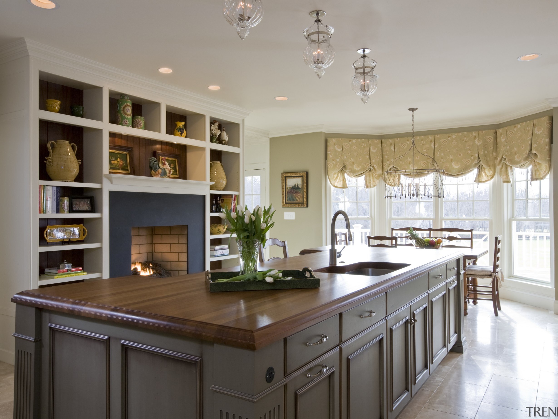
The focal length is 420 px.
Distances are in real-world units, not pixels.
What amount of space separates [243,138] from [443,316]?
342 centimetres

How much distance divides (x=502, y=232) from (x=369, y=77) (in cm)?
401

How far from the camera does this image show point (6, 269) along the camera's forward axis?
3551 millimetres

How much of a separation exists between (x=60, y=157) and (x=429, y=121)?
16.4 ft

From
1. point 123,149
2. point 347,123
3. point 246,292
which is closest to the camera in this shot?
point 246,292

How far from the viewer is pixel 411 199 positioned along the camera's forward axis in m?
6.74

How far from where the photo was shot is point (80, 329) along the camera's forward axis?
5.36ft

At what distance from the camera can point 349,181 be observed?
6984mm

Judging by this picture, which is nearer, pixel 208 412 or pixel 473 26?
pixel 208 412

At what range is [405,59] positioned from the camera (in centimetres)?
368

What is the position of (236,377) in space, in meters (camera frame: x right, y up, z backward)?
(-0.12, -0.49, -1.22)

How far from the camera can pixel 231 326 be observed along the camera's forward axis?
4.13ft

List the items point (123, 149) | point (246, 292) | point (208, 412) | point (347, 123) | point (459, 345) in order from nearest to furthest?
1. point (208, 412)
2. point (246, 292)
3. point (459, 345)
4. point (123, 149)
5. point (347, 123)

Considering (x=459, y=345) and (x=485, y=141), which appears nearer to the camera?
(x=459, y=345)

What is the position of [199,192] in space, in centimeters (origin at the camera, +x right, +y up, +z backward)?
(-93, 20, -490)

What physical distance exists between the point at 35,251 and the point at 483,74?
172 inches

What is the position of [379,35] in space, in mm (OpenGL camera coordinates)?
(756, 1313, -3170)

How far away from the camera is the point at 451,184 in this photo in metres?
6.45

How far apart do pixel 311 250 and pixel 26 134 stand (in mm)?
2820

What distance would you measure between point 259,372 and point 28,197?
297cm

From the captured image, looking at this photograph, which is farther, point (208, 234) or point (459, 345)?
point (208, 234)

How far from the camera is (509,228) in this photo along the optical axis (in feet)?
19.5

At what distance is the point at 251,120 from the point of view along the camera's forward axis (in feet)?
20.5
